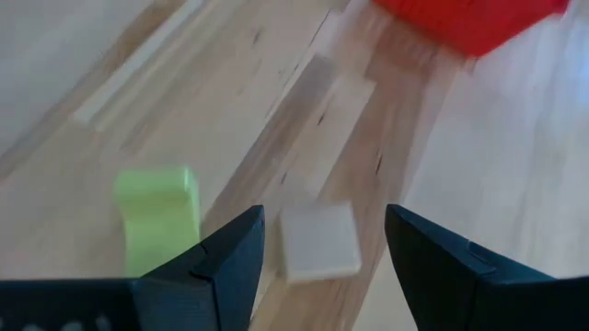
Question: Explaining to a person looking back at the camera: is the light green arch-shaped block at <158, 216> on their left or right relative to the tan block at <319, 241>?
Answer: Right.

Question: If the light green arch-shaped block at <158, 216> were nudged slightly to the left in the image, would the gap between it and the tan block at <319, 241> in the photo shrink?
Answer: No.

